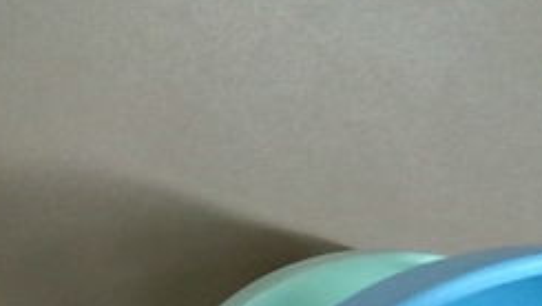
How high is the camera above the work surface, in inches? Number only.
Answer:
9.9
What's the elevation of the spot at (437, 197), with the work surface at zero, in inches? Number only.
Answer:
0.0
